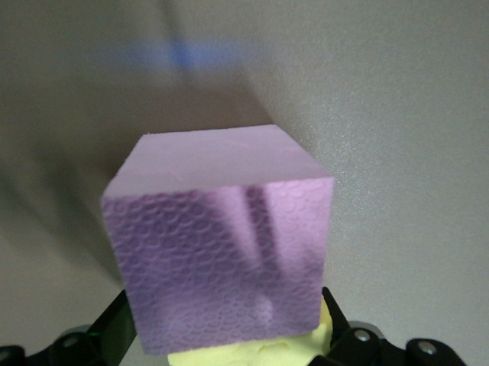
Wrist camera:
Distance from the fingertips to the yellow block at [245, 351]: 55 millimetres.
